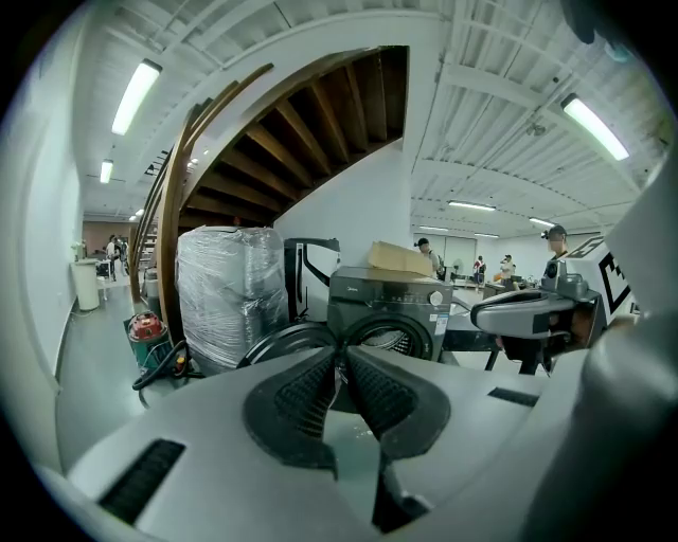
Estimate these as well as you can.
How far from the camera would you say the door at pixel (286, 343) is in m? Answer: 0.47 metres.
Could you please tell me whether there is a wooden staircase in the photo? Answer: Yes, there is a wooden staircase in the photo.
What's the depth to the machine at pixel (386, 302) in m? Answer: 0.68 metres.
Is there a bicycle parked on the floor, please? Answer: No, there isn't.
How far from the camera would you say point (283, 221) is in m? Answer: 2.04 metres.
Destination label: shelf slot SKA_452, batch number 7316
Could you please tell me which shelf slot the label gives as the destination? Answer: Shelf slot SKA_452
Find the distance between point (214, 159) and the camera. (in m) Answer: 0.81 metres.
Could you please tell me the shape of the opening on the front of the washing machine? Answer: It is round.
